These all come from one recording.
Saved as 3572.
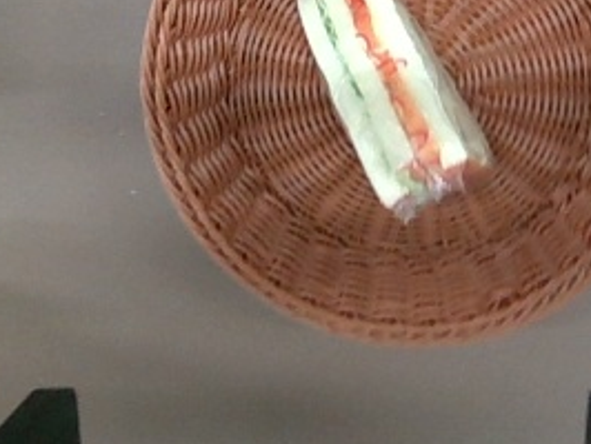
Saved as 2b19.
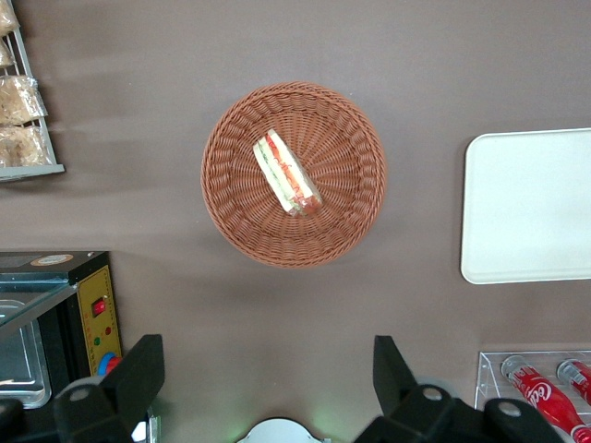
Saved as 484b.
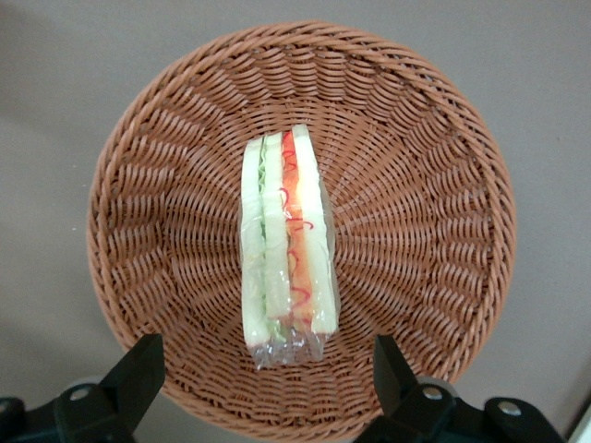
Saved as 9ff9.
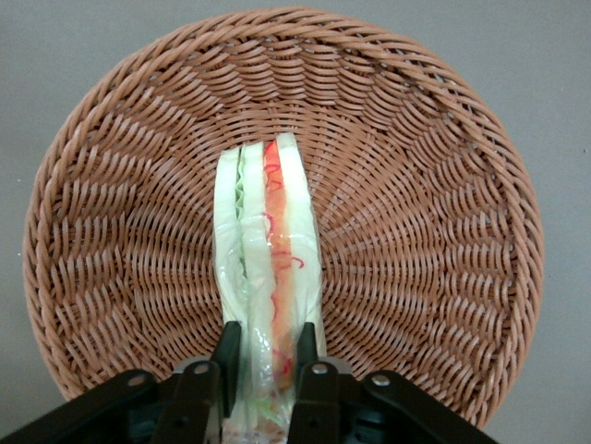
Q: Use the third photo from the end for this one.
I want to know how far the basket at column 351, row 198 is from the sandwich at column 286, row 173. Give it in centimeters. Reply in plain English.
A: Somewhere around 14.3 centimetres.
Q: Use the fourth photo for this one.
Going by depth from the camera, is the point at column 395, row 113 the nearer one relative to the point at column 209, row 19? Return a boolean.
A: false
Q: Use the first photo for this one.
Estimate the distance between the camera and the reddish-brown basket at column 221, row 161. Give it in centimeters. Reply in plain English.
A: Roughly 51.6 centimetres from the viewpoint.
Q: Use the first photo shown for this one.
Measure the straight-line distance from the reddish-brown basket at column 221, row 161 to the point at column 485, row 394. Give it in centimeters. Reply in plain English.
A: Around 22.9 centimetres.
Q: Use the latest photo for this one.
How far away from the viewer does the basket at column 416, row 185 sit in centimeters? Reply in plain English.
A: It's roughly 23.5 centimetres from the lens.
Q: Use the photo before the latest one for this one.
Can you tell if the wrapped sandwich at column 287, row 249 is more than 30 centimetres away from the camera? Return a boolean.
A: false
